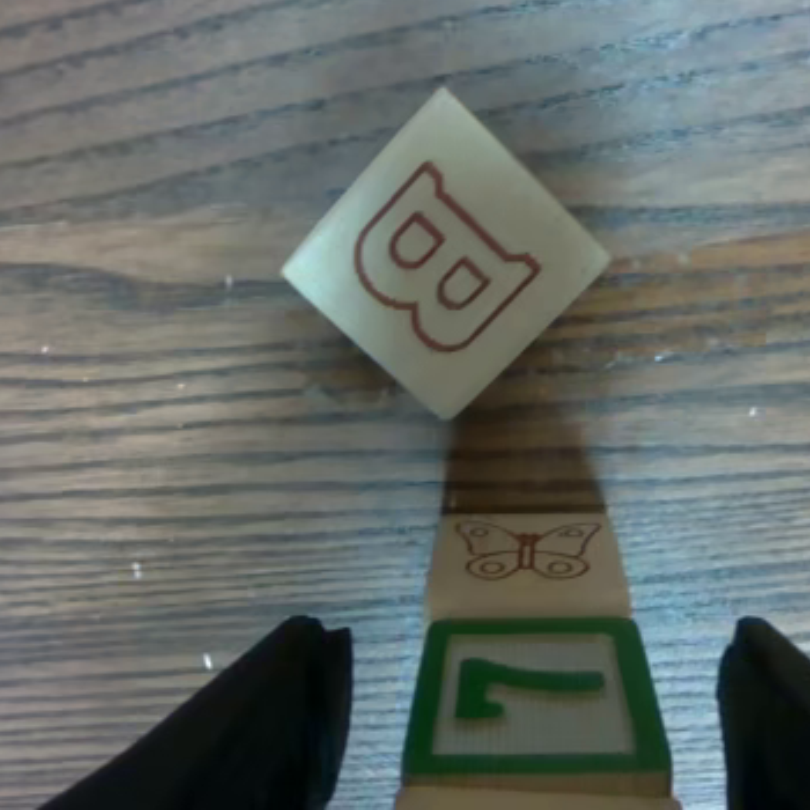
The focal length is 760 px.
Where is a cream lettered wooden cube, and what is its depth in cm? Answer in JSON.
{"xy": [447, 258], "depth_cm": 9.2}
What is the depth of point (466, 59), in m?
0.114
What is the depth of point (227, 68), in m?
0.115
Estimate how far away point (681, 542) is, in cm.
13.8
